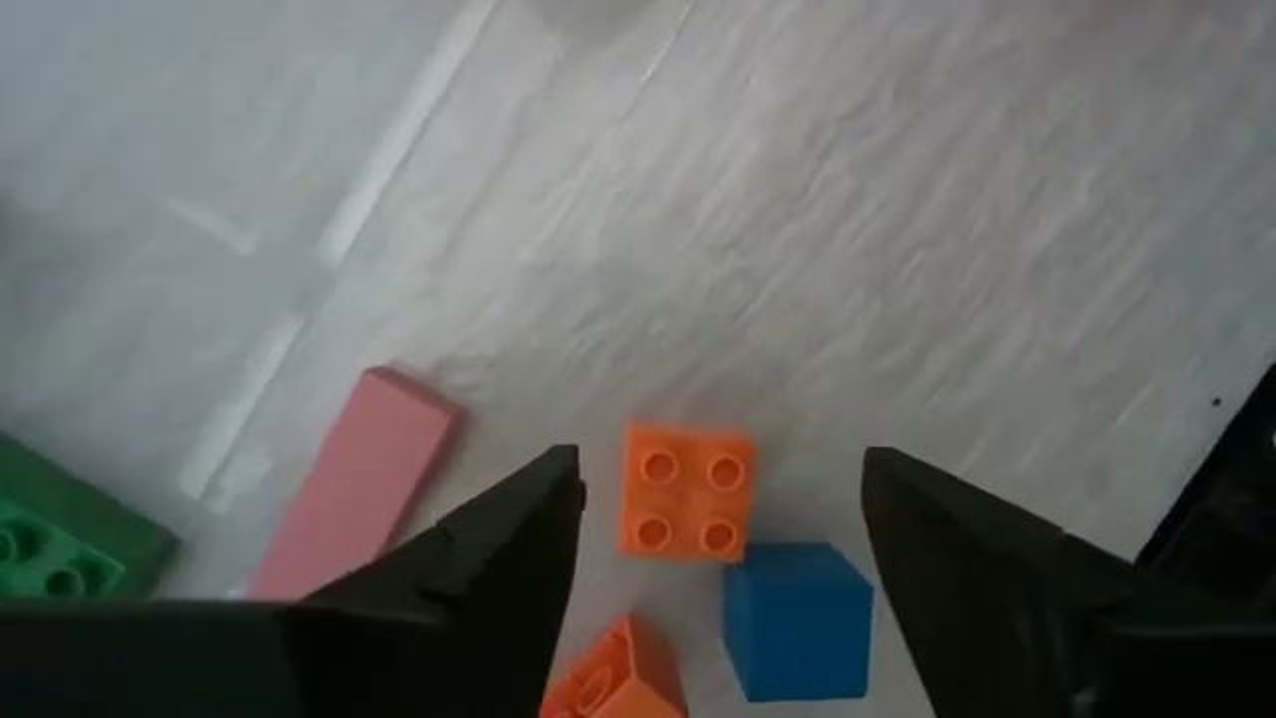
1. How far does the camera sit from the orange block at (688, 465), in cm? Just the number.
15.8
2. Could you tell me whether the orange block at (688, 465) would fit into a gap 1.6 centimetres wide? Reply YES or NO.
NO
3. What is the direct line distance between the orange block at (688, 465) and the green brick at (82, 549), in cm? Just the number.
14.4
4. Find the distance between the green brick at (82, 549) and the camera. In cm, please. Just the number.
14.9
